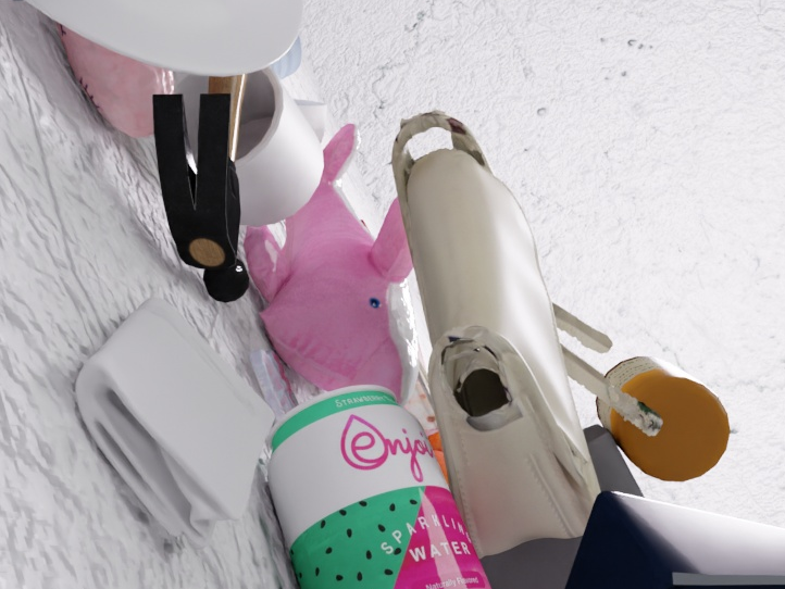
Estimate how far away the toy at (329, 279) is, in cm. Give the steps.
Endpoints: (334, 134), (401, 402)
Real size ≈ 20.9 cm
Apparent size = sqrt((401 - 334)^2 + (402 - 134)^2) = 276 px
Focal length ≈ 1000 px
Distance = focal length * real size / apparent size = 1000 * 20.9 / 276 = 75.7 cm
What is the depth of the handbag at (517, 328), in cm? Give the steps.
Endpoints: (435, 110), (534, 541)
Real size ≈ 26.0 cm
Apparent size = sqrt((534 - 435)^2 + (541 - 110)^2) = 442 px
Distance = focal length * real size / apparent size = 1000 * 26.0 / 442 = 58.8 cm
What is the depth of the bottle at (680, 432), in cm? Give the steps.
Endpoints: (611, 367), (712, 468)
Real size ≈ 10.0 cm
Apparent size = sqrt((712 - 611)^2 + (468 - 367)^2) = 143 px
Distance = focal length * real size / apparent size = 1000 * 10.0 / 143 = 69.9 cm
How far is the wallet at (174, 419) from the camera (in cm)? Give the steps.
Endpoints: (93, 353), (243, 512)
Real size ≈ 8.9 cm
Apparent size = sqrt((243 - 93)^2 + (512 - 353)^2) = 219 px
Distance = focal length * real size / apparent size = 1000 * 8.9 / 219 = 40.6 cm
